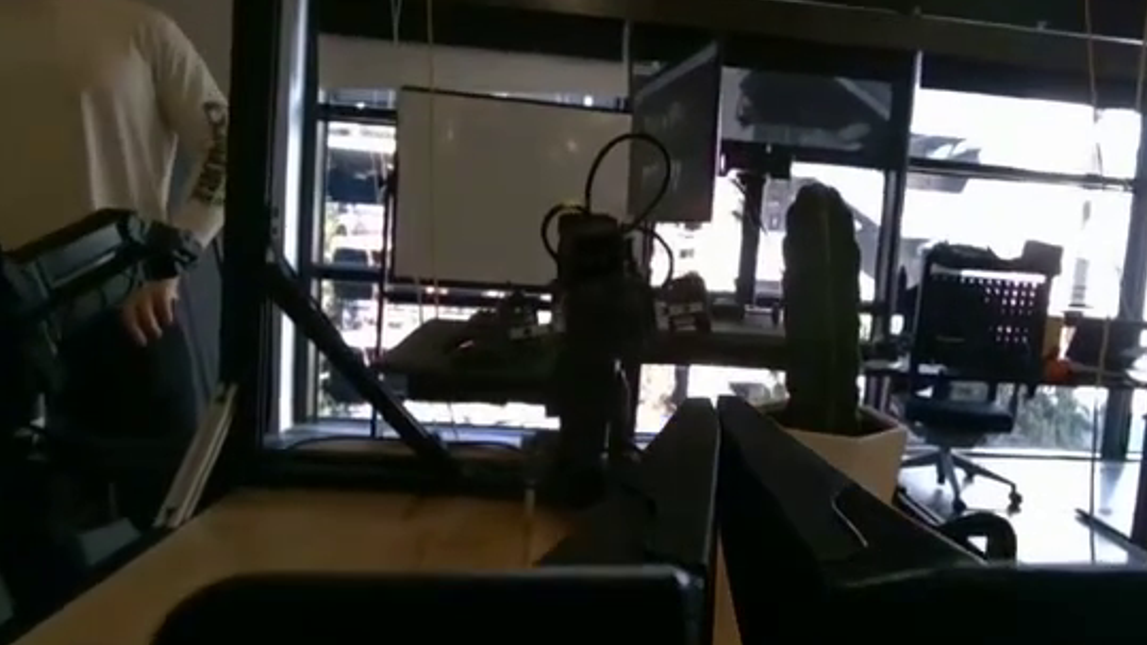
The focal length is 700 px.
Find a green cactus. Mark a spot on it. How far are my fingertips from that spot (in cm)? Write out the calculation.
Where the fingertips would meet: at (719, 425), depth ~ 10.9 cm
Green cactus: at (820, 247), depth ~ 61.8 cm
Forward = object depth - fingertip depth = 61.8 - 10.9 = 50.9 cm
Right of the fingertips ~ 13.9 cm
Down from the fingertips ~ -7.2 cm
Total distance = sqrt(forward**2 + right**2 + down**2) = sqrt(50.9**2 + 13.9**2 + (-7.2)**2) = 53.3 cm
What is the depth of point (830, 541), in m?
0.062
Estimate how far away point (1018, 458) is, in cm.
353.9
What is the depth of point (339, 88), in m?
3.547
